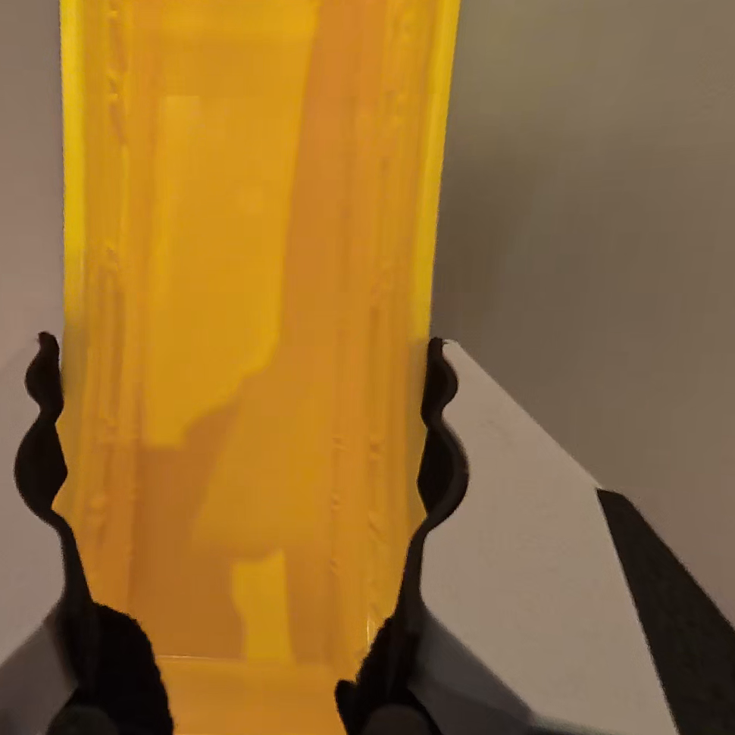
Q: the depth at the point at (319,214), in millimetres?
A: 263 mm
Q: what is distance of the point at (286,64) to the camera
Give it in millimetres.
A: 259 mm
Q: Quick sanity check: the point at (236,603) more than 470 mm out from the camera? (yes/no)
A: no
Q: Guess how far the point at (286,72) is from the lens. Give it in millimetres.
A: 259 mm
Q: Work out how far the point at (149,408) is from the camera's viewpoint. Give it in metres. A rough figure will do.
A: 0.25 m
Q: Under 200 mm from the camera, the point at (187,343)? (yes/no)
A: no
